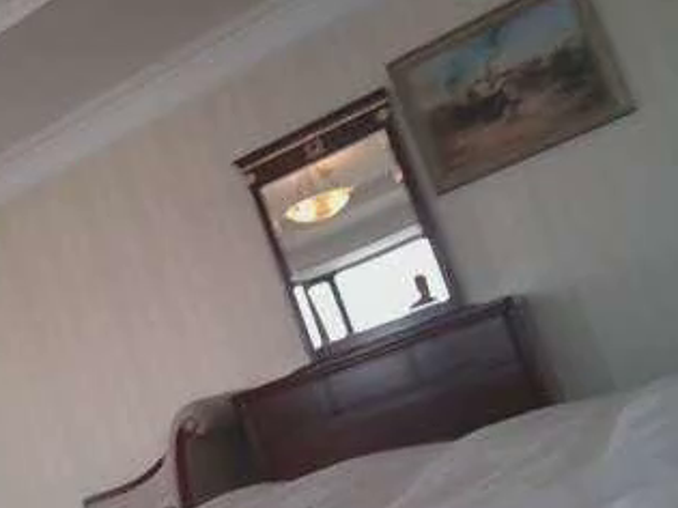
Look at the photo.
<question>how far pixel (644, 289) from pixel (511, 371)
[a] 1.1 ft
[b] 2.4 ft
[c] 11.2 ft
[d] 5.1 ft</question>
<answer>b</answer>
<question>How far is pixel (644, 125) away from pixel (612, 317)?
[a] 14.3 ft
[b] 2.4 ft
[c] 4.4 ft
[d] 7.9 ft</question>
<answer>b</answer>
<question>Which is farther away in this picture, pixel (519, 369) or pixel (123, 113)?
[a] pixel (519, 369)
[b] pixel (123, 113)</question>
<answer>b</answer>
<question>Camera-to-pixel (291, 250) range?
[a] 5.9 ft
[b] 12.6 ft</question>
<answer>b</answer>
